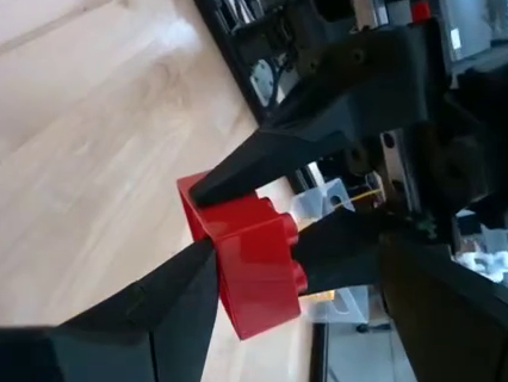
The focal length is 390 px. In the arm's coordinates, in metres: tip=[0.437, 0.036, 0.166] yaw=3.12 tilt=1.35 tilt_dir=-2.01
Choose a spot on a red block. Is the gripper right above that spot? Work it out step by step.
Red block: at (253, 233)
Where the gripper would land: (294, 249)
Offset right in the image ≈ -0.013 m
Offset up in the image ≈ 0.000 m
Image right, in the arm's axes = (cos(yaw), sin(yaw)) = (cos(3.12), sin(3.12)) = (-1.000, 0.022)
Image up, in the arm's axes = (-sin(yaw), cos(yaw)) = (-0.022, -1.000)
Move = offset right × image right + offset up × image up = -0.013 × (-1.000, 0.022) + 0.000 × (-0.022, -1.000) = (0.013, 0.000) m
Target = tip + move = (0.437, 0.036) + (0.013, 0.000) = (0.450, 0.036) m
Distance to move = √(0.013² + 0.000²) = 0.013 m
Lined up (within 0.02 m)? 0.013 < 0.02, so yes
